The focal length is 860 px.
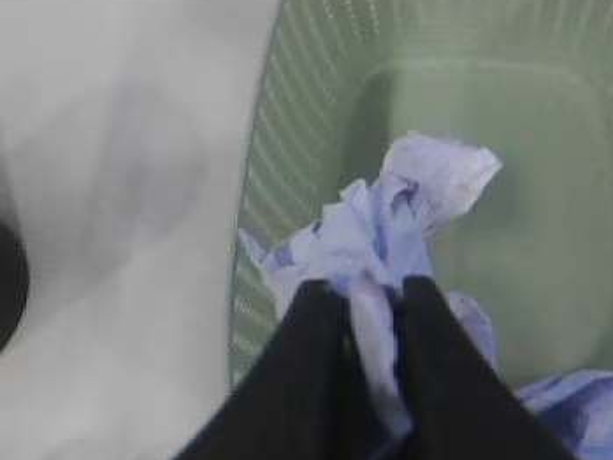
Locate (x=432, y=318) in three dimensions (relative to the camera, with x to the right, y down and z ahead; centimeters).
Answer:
(1.5, 1.1, 10.4)

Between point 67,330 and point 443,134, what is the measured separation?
184 mm

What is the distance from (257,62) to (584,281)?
0.596 ft

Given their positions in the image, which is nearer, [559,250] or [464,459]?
[464,459]

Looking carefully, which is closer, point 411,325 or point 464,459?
point 464,459

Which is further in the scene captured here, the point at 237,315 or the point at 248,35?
the point at 248,35

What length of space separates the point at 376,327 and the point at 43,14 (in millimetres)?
387

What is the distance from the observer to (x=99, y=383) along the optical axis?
1.236 ft

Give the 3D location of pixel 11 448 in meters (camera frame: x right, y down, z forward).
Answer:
(-0.118, 0.087, 0.374)

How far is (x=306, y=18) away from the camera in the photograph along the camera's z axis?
1.099 feet

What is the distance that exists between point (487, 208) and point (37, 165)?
0.686 ft

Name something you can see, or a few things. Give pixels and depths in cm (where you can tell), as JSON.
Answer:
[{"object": "waste paper", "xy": [390, 220]}, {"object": "basket", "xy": [280, 195], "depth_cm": 33.2}]

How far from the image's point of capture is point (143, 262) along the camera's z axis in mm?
390

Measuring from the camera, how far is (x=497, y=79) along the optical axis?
1.265ft

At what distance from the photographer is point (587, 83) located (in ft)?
1.226

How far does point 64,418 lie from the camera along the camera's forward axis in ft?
1.228

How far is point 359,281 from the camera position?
4.03 inches

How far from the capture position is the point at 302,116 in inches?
13.83
